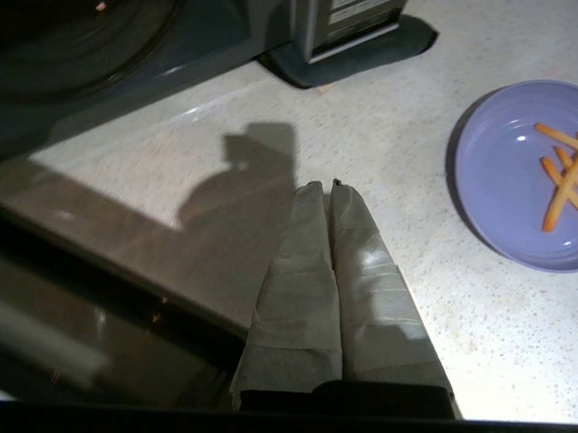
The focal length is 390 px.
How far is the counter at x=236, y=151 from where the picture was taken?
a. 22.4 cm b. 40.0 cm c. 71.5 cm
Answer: b
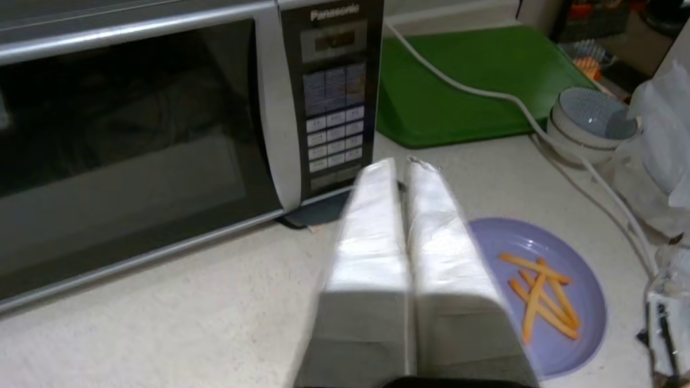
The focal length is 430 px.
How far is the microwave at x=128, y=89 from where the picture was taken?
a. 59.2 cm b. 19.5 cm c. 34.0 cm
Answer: c
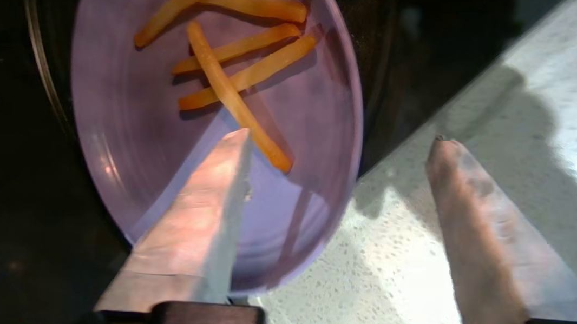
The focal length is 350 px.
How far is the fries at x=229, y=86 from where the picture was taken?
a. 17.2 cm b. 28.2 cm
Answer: a
